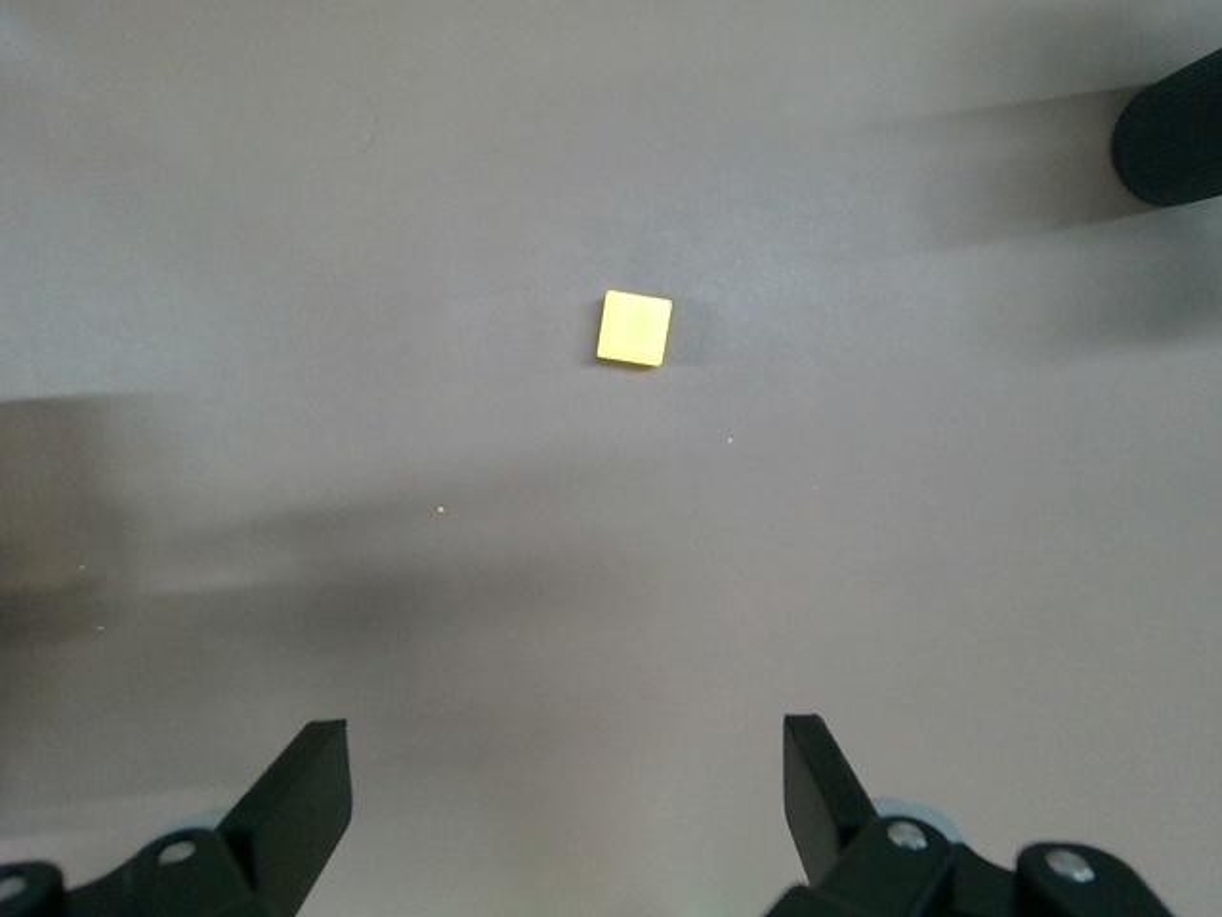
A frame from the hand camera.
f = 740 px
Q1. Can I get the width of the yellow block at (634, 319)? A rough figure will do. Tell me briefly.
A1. Somewhere near 5 centimeters.

